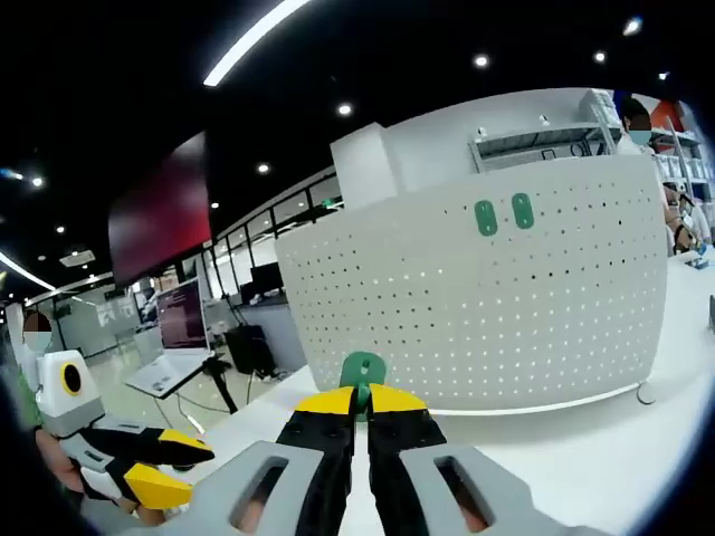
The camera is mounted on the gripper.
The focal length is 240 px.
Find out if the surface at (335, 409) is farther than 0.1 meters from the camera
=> no
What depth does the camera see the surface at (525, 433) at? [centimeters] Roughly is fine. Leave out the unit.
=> 23
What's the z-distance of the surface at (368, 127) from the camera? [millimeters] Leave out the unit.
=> 2468
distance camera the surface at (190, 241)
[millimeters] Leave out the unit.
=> 508
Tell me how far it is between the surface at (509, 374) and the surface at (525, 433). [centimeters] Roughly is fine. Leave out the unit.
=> 11
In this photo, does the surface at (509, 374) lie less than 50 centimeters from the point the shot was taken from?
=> yes
